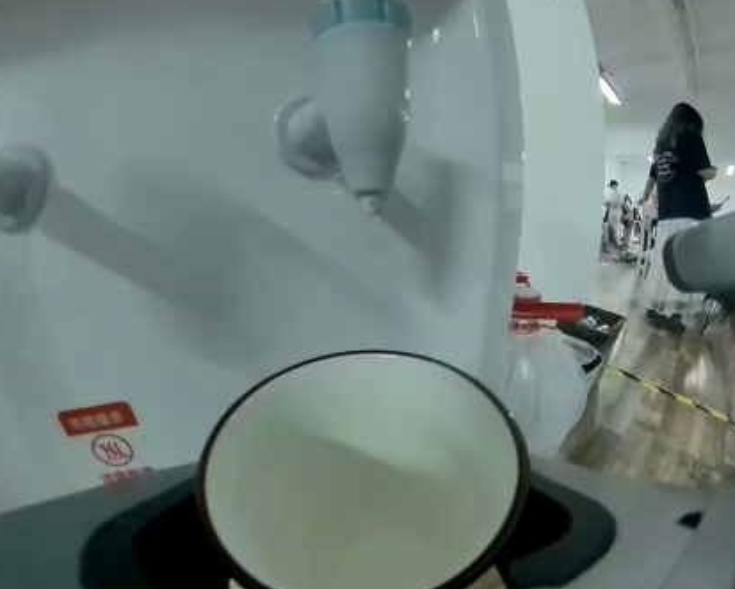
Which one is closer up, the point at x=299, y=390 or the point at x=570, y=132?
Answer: The point at x=299, y=390.
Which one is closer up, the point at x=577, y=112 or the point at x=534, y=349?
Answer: The point at x=534, y=349.
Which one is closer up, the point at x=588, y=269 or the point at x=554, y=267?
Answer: The point at x=554, y=267.
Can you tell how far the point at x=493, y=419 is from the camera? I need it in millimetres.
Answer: 77 mm.
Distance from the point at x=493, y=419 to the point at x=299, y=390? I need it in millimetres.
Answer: 69 mm.
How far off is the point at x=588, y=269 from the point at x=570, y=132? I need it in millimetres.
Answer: 529 mm.
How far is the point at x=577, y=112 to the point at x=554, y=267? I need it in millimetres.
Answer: 516 mm.
